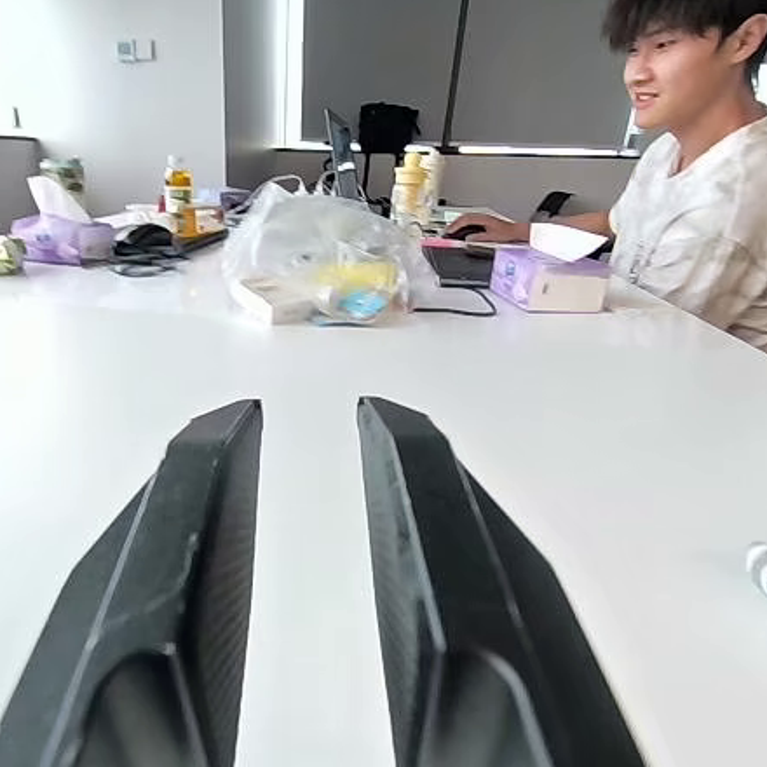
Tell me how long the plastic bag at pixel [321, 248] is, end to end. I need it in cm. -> 24.6 cm
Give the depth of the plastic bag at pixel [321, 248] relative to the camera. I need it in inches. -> 25.4 in
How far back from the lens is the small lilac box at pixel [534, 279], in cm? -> 67.7 cm
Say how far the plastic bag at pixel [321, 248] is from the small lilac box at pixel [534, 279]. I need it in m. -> 0.276 m
